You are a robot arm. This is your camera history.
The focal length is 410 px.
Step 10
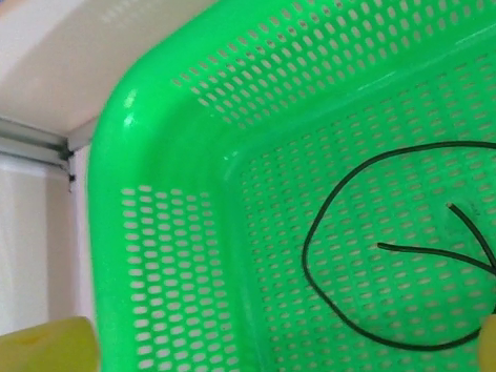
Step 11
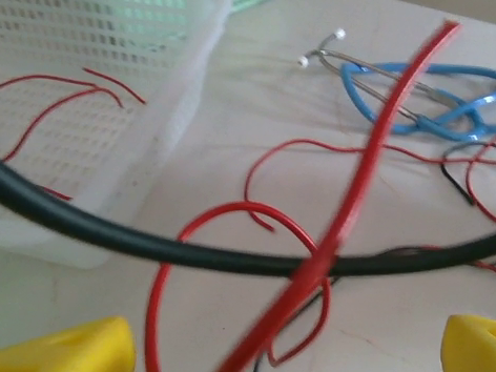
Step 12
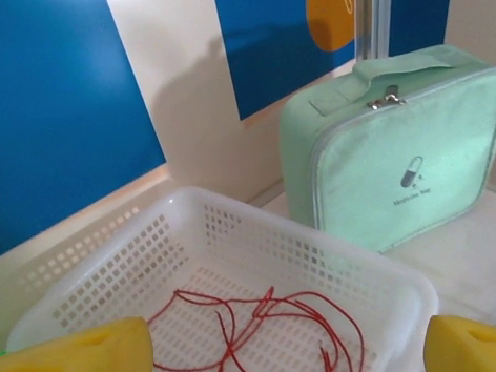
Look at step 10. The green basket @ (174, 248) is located 186 millimeters from the end effector's fingertips.
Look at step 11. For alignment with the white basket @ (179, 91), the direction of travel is left.
